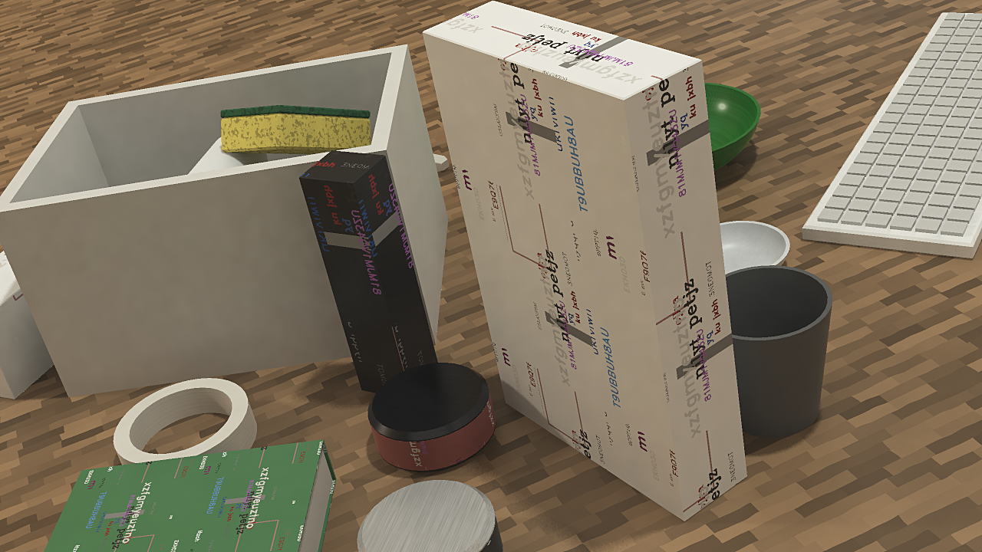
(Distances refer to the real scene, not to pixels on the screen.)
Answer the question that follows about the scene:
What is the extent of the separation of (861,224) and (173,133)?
1.900ft

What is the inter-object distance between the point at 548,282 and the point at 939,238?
354mm

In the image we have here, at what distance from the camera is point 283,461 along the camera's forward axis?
0.860m

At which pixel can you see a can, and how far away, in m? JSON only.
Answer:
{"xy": [432, 417], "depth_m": 0.871}

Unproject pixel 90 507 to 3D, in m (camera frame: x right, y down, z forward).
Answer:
(-0.263, 0.152, 0.856)

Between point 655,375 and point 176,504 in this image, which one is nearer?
point 655,375

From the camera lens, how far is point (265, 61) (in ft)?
5.292

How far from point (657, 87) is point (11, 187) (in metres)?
0.557

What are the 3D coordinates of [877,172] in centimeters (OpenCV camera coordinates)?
(31.8, -8.5, 107.1)

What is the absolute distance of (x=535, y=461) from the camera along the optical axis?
0.867 metres

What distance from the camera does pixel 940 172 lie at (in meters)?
1.054

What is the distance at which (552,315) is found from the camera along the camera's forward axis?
810mm

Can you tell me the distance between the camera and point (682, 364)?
0.742 m

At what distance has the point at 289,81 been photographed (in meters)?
1.097

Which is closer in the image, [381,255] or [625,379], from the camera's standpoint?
[625,379]

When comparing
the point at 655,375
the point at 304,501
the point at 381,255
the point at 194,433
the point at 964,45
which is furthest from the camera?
the point at 964,45

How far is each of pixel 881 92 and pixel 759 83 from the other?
123 millimetres

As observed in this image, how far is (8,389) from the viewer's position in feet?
3.439
